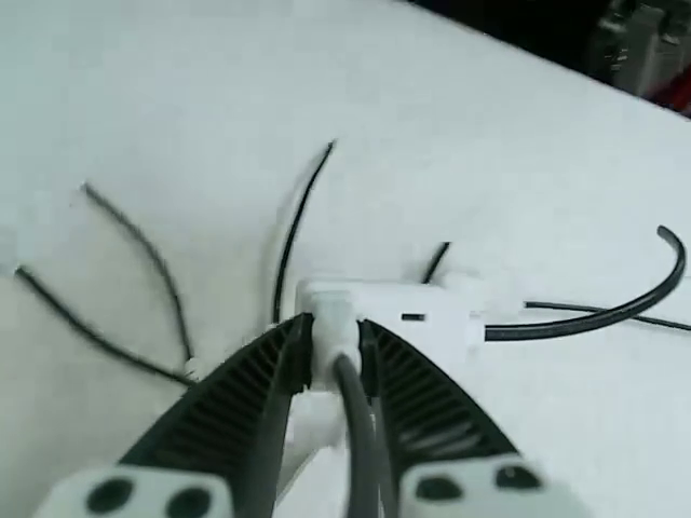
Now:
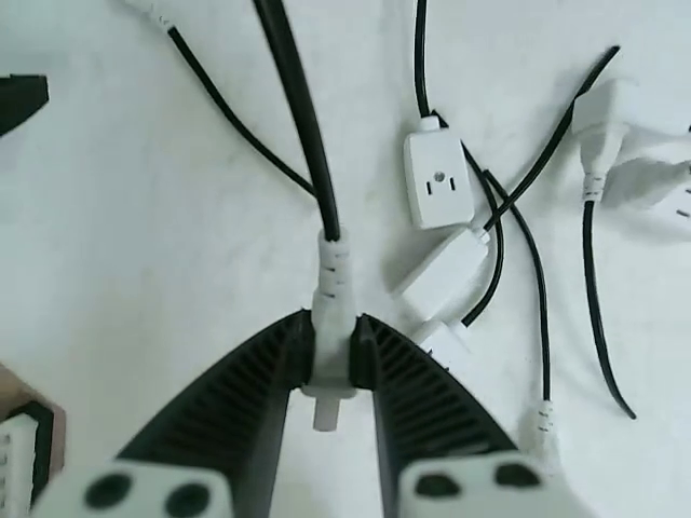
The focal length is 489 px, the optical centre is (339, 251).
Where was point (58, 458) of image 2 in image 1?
out of view
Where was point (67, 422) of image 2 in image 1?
out of view
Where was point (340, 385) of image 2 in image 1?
moved
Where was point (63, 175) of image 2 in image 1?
out of view
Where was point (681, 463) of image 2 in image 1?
out of view
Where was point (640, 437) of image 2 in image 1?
out of view
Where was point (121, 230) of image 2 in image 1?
out of view
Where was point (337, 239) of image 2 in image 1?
moved
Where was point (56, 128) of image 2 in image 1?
out of view
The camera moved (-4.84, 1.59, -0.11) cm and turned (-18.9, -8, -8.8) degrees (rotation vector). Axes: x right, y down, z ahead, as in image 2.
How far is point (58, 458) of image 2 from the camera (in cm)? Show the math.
Same point in image 1: out of view, so can't triangulate
Depth ≈ 25.6 cm
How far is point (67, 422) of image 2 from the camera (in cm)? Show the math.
Same point in image 1: out of view, so can't triangulate
Depth ≈ 26.1 cm
